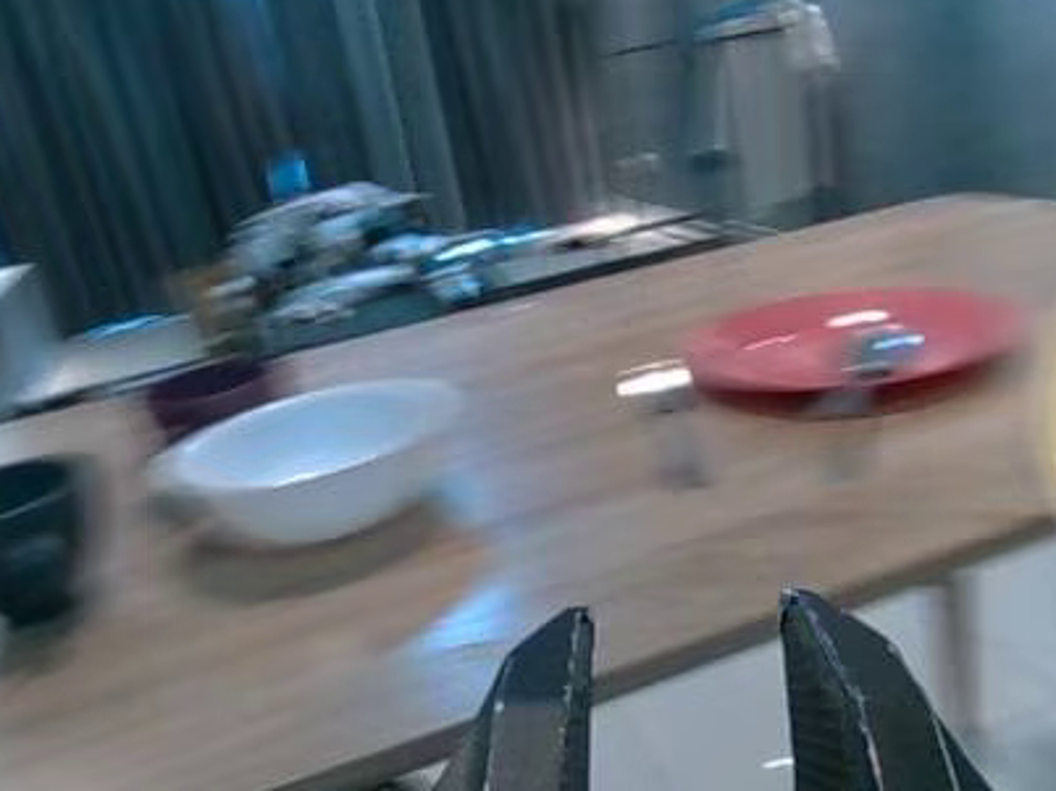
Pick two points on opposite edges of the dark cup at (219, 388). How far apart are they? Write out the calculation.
Physical size: about 7.0 cm
Opposite edges: (152, 417), (268, 368)
Apparent size = sqrt((268 - 152)^2 + (417 - 368)^2) = 126 px
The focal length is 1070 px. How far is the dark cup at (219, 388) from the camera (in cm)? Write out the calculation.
Depth = focal length * physical size / apparent size = 1070 * 7.0 / 126 = 59.4 cm
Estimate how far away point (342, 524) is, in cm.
51.2
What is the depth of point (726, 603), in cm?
40.0
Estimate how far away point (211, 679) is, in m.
0.415
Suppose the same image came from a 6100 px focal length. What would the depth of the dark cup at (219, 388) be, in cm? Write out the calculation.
Depth = focal length * physical size / apparent size = 6100 * 7.0 / 126 = 338.9 cm
